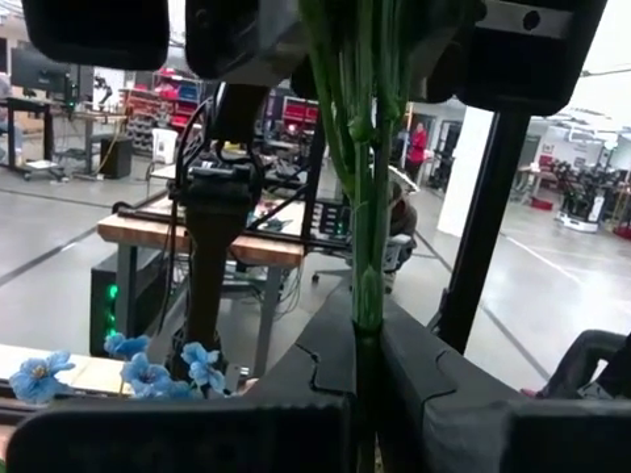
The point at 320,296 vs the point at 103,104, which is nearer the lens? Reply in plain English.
Of the point at 320,296 and the point at 103,104, the camera is closer to the point at 320,296.
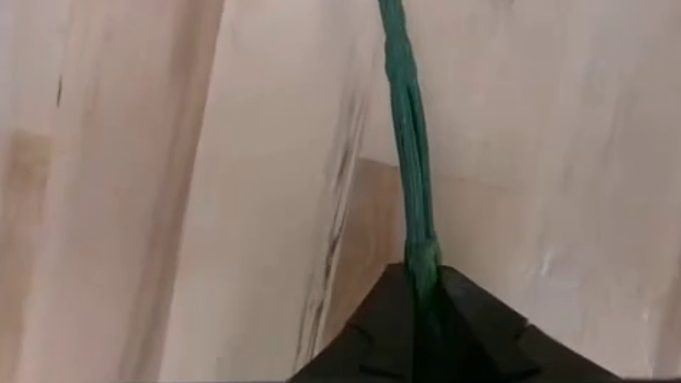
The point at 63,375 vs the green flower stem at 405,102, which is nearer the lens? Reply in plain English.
Of the point at 63,375 and the green flower stem at 405,102, the camera is closer to the green flower stem at 405,102.
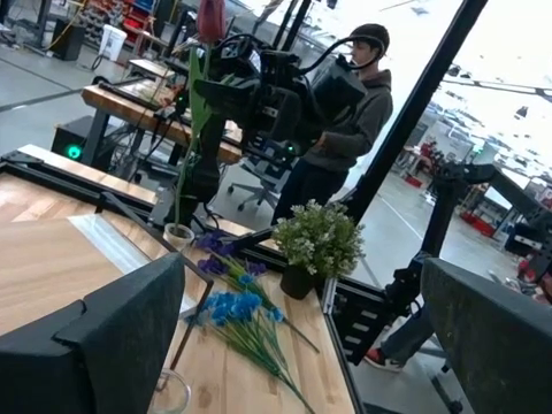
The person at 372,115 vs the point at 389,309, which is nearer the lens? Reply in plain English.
Of the person at 372,115 and the point at 389,309, the camera is closer to the point at 389,309.
